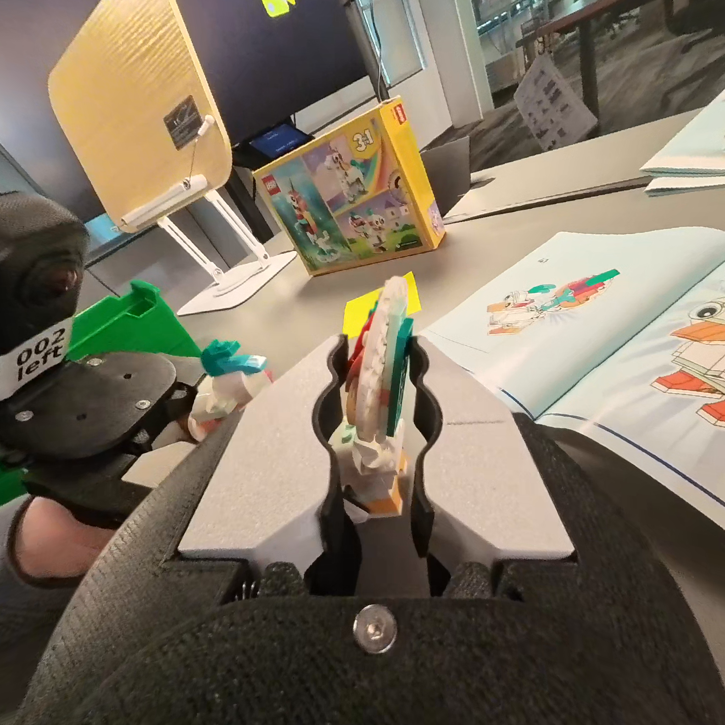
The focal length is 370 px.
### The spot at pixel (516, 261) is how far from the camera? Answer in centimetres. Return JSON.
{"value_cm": 30.8}

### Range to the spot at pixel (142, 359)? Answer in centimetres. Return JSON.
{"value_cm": 20.2}

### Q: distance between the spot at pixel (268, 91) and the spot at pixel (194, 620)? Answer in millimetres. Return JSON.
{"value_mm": 2016}

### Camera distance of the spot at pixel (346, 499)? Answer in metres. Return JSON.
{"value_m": 0.166}

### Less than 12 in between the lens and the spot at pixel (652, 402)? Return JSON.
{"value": true}

